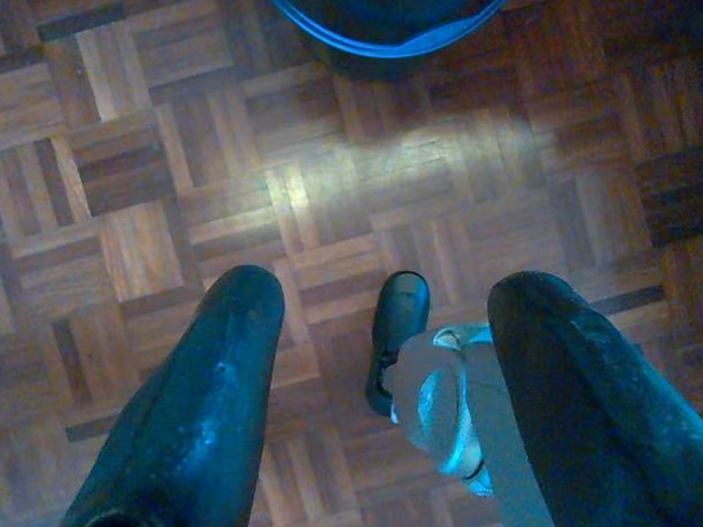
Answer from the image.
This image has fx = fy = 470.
Estimate the distance from the camera to point (6, 279). In inches, please.
approximately 26.4 inches
What distance separates point (225, 436) from point (393, 304) in inches?
approximately 22.6 inches
For this image, is the camera closer to point (116, 130) or not, when compared with point (225, 436)?
no
Are the camera and point (522, 75) more than 10 inches apart?
yes
